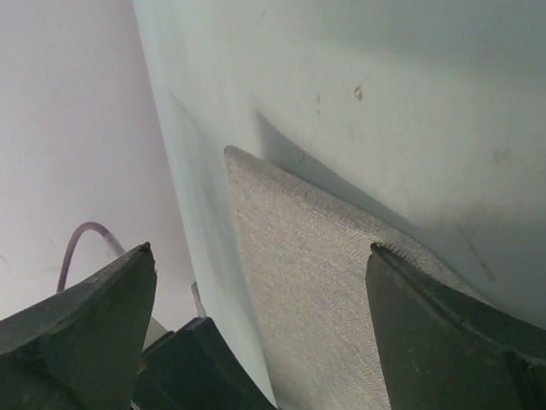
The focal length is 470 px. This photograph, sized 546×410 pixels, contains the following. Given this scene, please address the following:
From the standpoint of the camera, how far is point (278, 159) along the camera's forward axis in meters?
0.219

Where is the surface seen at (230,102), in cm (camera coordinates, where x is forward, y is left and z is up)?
(26.7, 2.4, 5.9)

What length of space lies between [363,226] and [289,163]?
68 millimetres

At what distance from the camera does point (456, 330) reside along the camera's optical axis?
0.083 metres

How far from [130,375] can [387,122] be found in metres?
0.096

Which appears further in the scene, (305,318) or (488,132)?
(305,318)

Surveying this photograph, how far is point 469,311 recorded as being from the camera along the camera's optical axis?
9.1 centimetres

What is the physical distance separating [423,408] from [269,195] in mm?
114

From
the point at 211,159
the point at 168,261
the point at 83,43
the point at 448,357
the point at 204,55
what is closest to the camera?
the point at 448,357

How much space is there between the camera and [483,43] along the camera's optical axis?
89 mm

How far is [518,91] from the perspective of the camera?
0.278 feet

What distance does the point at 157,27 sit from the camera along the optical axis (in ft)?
1.453

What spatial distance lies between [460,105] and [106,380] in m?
0.097

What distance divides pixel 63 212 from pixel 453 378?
0.730 metres

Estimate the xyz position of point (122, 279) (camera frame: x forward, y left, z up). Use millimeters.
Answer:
(114, 37, -18)

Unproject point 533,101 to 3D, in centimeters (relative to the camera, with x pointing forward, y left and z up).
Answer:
(8.2, -4.6, 1.8)

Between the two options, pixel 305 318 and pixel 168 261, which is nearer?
pixel 305 318

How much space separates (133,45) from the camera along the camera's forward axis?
65.5 cm

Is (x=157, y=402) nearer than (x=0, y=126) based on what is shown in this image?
Yes

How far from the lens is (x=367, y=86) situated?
13.1 cm

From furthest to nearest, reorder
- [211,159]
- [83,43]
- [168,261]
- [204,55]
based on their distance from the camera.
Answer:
[168,261]
[83,43]
[211,159]
[204,55]

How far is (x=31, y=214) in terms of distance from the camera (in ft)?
2.303

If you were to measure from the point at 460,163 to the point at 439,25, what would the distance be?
1.19 inches
